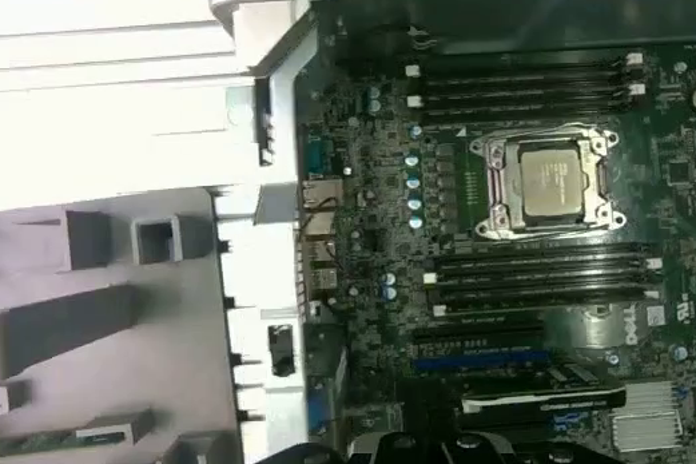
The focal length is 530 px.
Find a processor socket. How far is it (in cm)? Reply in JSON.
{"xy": [544, 173], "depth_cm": 35.4}
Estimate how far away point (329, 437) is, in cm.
24.3
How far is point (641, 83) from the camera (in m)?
0.350
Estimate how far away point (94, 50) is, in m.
0.374
